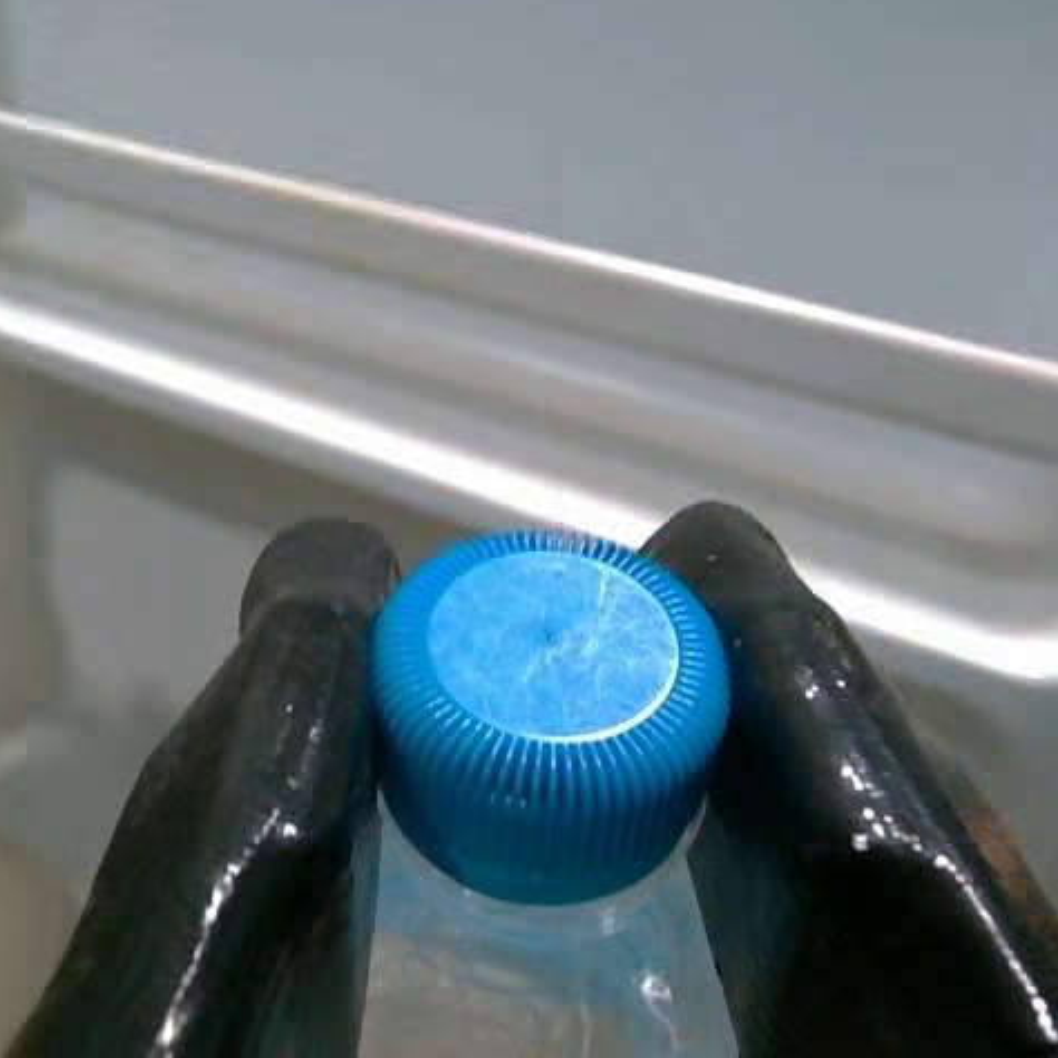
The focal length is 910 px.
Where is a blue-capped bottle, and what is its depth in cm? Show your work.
Location: (552, 672)
Edges: (382, 794), (701, 794)
Span in pixels = 701 − 382 = 319 px
Actual span ≈ 2.5 cm
Distance from the camera = focal length × actual span ÷ span in pixels = 910 × 2.5 ÷ 319 = 7.1 cm
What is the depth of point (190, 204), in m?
0.199
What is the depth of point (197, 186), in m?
0.197
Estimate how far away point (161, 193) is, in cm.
20.1
